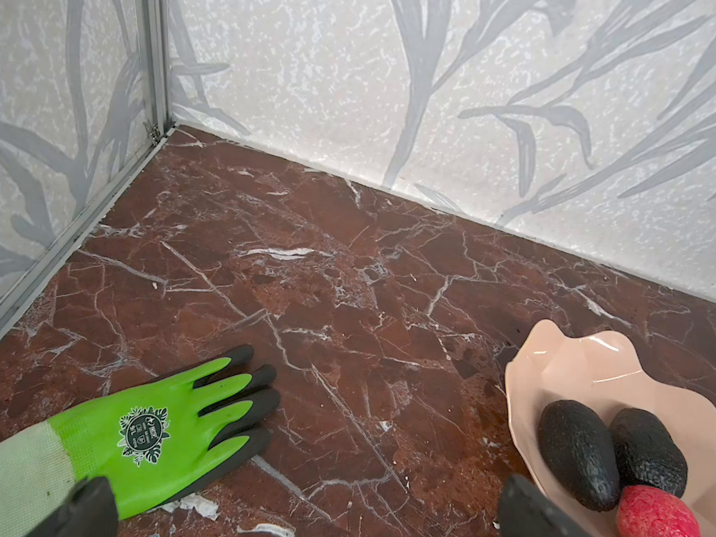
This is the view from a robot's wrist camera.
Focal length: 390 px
how far do the fingers have to go forward to get to the green glove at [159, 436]
A rough figure will do.
=> 0.17 m
How far do I shift left or right to line up with the avocado at [572, 434]? A rough figure will do.
=> 0.26 m right
If the hand keeps moving straight where it points, how far until the fingertips are level with the avocado at [572, 434]? A rough figure will do.
=> 0.20 m
hmm, the green glove... left of my hand or right?
=> left
